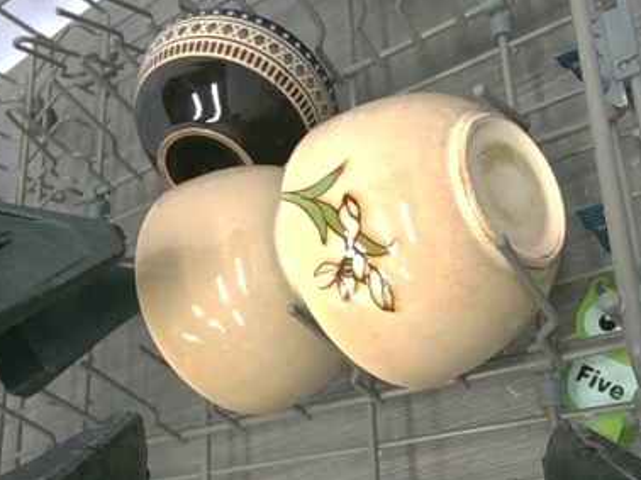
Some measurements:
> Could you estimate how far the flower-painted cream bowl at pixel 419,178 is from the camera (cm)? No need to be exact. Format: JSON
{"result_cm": 24}
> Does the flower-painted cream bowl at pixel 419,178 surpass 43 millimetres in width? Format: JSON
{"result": true}
